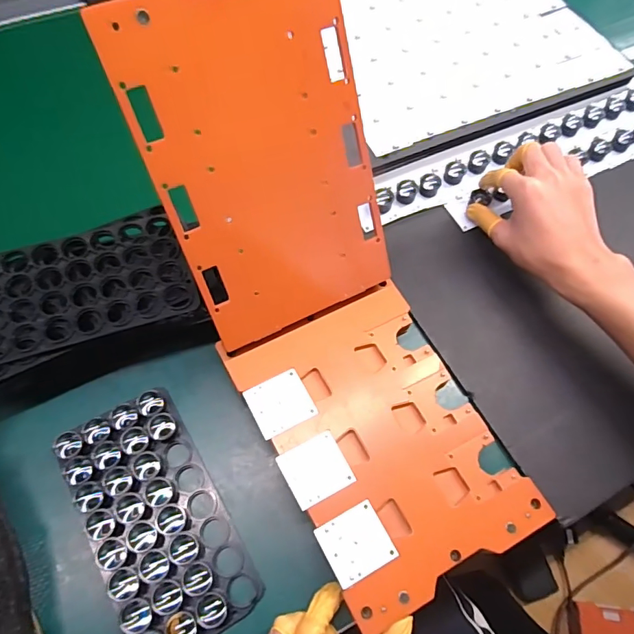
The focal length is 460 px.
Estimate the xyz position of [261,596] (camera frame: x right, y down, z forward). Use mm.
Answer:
(-43, 212, 328)

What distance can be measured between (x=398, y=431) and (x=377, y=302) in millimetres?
117

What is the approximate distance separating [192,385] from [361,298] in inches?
6.70

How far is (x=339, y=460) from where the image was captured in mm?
348

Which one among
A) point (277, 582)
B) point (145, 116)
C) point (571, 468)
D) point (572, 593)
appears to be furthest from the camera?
point (572, 593)

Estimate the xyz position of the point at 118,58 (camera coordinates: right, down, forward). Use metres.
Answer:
(-0.117, -0.150, 0.279)

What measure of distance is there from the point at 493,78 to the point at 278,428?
0.510 metres

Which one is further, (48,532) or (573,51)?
(573,51)

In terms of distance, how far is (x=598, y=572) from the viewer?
824 mm

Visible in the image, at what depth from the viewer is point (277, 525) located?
0.360m

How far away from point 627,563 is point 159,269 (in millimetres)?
979

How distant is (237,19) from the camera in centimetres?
30.3

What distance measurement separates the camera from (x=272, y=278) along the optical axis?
367 millimetres

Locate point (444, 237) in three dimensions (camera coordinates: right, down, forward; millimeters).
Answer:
(133, -81, 490)

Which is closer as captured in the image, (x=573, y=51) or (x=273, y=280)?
(x=273, y=280)

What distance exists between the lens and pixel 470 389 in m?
0.413

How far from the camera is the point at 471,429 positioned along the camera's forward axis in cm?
36.7

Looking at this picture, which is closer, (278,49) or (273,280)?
(278,49)

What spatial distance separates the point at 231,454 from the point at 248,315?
0.118m

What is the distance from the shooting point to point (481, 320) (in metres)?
0.449

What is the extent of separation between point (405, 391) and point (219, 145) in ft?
0.770

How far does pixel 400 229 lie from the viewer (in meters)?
0.489

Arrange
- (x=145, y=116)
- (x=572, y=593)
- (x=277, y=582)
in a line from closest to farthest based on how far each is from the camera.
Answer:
(x=145, y=116)
(x=277, y=582)
(x=572, y=593)
